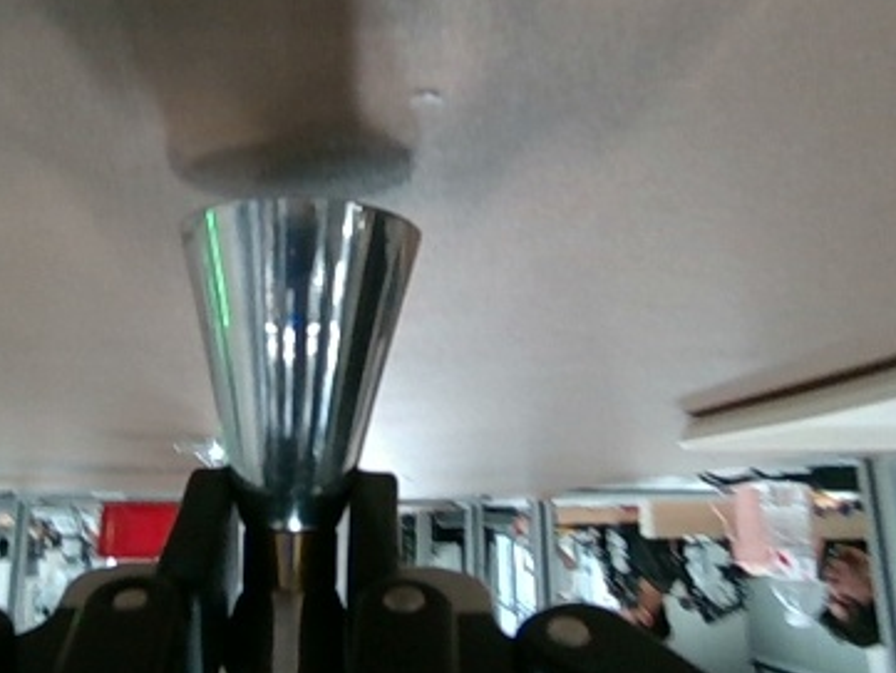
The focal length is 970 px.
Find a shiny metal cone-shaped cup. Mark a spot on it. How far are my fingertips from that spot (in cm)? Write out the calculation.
Where the fingertips would meet: at (290, 563), depth ≈ 16.4 cm
Shiny metal cone-shaped cup: at (301, 276), depth ≈ 14.1 cm
Forward = object depth - fingertip depth = 14.1 - 16.4 = -2.3 cm
Right of the fingertips ≈ 0.3 cm
Down from the fingertips ≈ -5.1 cm
Distance = √(forward² + right² + down²) = √((-2.3)² + 0.3² + (-5.1)²) = 5.6 cm
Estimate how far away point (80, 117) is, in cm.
13.9
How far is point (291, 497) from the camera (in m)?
0.141
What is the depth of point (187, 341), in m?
0.309
